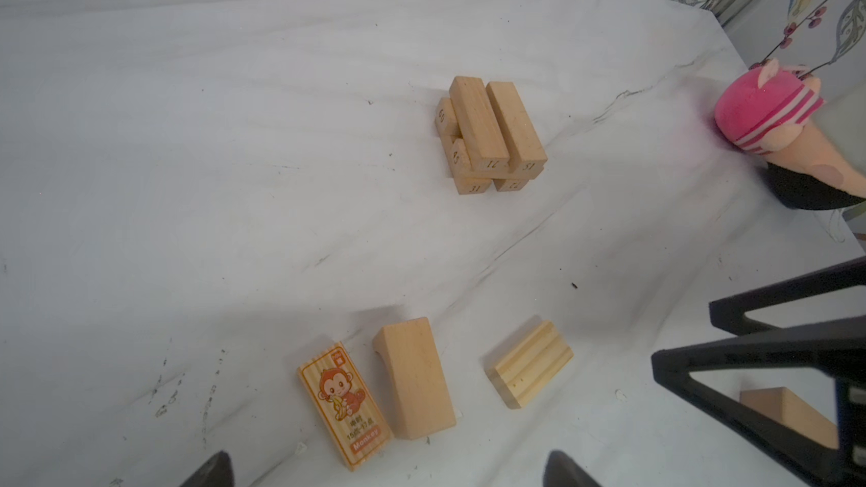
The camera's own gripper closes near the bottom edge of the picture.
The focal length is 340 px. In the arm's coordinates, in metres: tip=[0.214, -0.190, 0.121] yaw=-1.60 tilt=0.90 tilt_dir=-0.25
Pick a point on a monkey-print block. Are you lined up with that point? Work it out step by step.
Monkey-print block: pixel (332, 381)
Where the gripper would land if lowered straight down: (335, 457)
Offset right in the picture ≈ -0.005 m
Offset up in the picture ≈ 0.037 m
Picture right, in the arm's axes = (cos(yaw), sin(yaw)) = (cos(-1.60), sin(-1.60)) = (-0.029, -1.000)
Picture up, in the arm's axes = (-sin(yaw), cos(yaw)) = (1.000, -0.029)
Move = offset right · picture right + offset up · picture up = -0.005 · (-0.029, -1.000) + 0.037 · (1.000, -0.029) = (0.037, 0.004) m
New position = tip + move = (0.214, -0.190) + (0.037, 0.004) = (0.251, -0.186) m
Length of the move = √(0.037² + 0.004²) = 0.037 m
Lined up (within 0.02 m)? 0.037 ≥ 0.02, so no
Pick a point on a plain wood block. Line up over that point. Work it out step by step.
Plain wood block: pixel (403, 342)
Where the gripper would land if lowered straight down: (335, 457)
Offset right in the picture ≈ 0.032 m
Offset up in the picture ≈ 0.056 m
Picture right, in the arm's axes = (cos(yaw), sin(yaw)) = (cos(-1.60), sin(-1.60)) = (-0.029, -1.000)
Picture up, in the arm's axes = (-sin(yaw), cos(yaw)) = (1.000, -0.029)
Move = offset right · picture right + offset up · picture up = 0.032 · (-0.029, -1.000) + 0.056 · (1.000, -0.029) = (0.055, -0.034) m
New position = tip + move = (0.214, -0.190) + (0.055, -0.034) = (0.269, -0.224) m
Length of the move = √(0.055² + (-0.034)²) = 0.065 m
Lined up before moving (within 0.02 m)? 0.065 ≥ 0.02, so no
